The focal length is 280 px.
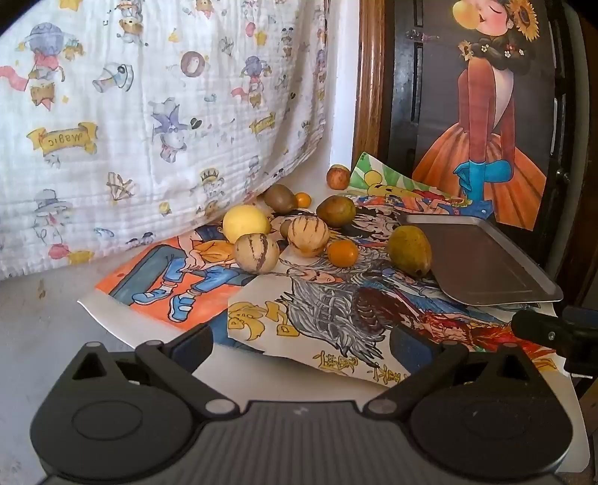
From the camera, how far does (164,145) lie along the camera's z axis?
0.26m

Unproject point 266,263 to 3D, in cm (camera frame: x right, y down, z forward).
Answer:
(-3.5, 0.6, 28.4)

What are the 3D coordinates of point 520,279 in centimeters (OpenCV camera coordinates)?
(31.2, 3.1, 30.4)

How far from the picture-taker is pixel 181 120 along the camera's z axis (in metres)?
0.26

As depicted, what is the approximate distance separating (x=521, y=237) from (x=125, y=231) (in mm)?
1245

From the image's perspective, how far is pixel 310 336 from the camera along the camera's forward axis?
199 mm

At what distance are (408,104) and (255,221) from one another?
31.77 inches

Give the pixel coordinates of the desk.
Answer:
(45, 328)

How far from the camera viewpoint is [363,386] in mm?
167

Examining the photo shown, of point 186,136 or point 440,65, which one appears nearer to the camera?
point 186,136

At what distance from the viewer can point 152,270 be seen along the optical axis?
27.7 centimetres

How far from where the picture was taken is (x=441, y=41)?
66.2 cm

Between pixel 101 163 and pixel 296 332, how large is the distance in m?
0.23

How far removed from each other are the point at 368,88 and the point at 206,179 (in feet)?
1.93

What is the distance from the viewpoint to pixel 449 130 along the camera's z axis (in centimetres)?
80.6

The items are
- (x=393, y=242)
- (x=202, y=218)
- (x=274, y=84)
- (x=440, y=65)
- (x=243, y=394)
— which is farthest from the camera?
(x=440, y=65)

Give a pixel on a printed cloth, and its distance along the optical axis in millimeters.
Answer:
(150, 112), 225 millimeters

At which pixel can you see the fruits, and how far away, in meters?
(310, 235), 0.321 meters

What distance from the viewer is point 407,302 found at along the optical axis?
25.9 cm

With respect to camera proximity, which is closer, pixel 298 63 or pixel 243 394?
pixel 243 394
